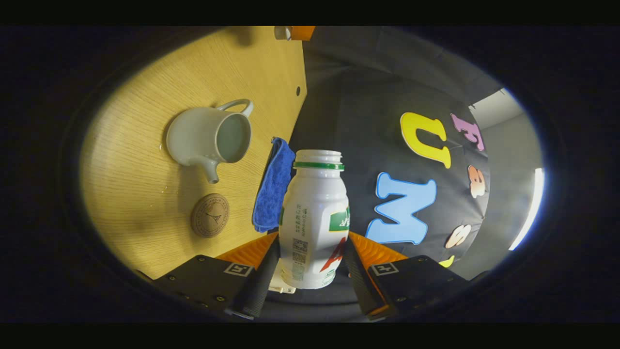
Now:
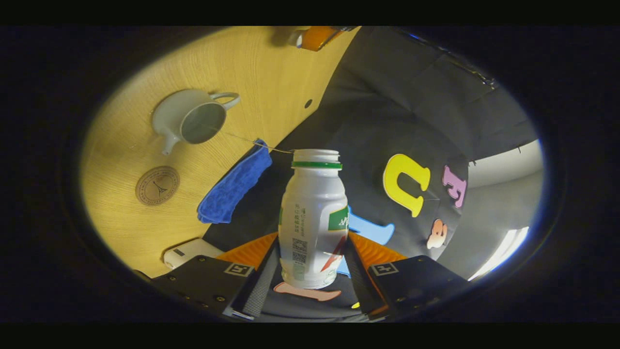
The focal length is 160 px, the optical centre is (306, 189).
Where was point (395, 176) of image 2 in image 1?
[413, 133]
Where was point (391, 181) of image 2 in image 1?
[412, 139]
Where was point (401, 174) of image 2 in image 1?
[417, 130]
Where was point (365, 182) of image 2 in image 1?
[389, 145]
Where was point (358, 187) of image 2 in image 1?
[385, 153]
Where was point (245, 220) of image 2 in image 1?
hidden
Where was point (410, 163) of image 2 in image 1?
[420, 118]
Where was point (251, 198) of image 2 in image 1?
hidden
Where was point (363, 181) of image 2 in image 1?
[386, 145]
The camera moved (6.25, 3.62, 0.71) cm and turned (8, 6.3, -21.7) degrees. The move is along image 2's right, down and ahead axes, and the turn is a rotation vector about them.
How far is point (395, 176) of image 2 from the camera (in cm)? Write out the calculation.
Same point in image 1: (413, 133)
Lens distortion: too large to triangulate
Depth by eye ~ 59.8 cm
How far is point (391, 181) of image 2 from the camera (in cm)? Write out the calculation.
Same point in image 1: (412, 139)
Lens distortion: too large to triangulate
Depth by eye ~ 59.6 cm
